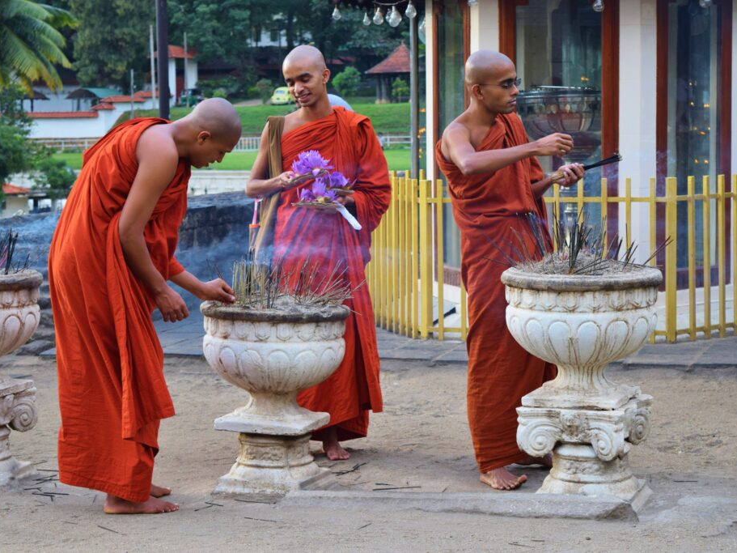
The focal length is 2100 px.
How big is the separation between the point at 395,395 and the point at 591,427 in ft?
15.4

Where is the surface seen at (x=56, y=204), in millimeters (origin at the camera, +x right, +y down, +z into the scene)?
(-9406, -2169, 63255)

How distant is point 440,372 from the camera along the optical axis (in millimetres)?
13601

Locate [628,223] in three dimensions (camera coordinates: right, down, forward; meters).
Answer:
(1.72, -0.35, 13.93)

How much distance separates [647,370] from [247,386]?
490 centimetres

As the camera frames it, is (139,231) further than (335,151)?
No

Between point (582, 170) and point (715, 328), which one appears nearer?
point (582, 170)

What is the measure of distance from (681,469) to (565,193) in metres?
6.27

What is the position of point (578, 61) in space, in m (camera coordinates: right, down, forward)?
(1.68, -1.72, 16.89)

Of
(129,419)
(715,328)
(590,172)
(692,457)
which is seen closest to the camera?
(129,419)

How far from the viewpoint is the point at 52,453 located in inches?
413

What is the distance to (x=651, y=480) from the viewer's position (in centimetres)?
872

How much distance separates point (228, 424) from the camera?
8.81 m

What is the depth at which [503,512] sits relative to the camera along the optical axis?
7647 millimetres

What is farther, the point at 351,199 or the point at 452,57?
the point at 452,57

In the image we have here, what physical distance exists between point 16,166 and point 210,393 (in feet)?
144

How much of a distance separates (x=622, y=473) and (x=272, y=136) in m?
2.98

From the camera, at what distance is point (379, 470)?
952cm

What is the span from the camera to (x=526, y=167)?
30.5 feet

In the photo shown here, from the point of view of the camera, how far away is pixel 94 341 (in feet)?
26.6

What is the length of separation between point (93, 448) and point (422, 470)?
6.10 ft

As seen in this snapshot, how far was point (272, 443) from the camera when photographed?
871cm

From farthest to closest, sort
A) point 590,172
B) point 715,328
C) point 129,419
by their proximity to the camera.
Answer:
point 590,172
point 715,328
point 129,419
